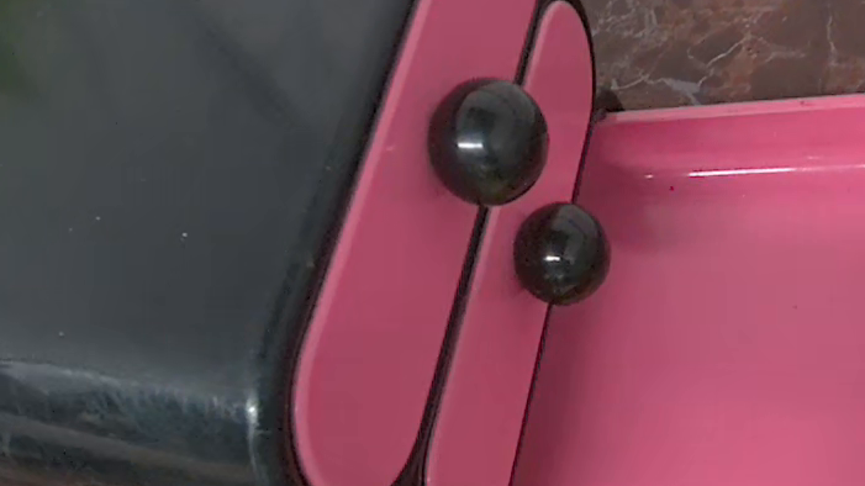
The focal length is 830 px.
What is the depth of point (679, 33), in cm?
40.7
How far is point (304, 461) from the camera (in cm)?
17.5
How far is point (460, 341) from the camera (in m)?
0.232
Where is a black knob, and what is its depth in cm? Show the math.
Pixel: (490, 138)
Edges: (445, 185), (532, 98)
Span in pixels = sqrt((532 - 445)^2 + (185 - 98)^2) = 123 px
Physical span ≈ 2.9 cm
Distance from the camera = focal length * physical span / span in pixels = 830 * 2.9 / 123 = 19.6 cm
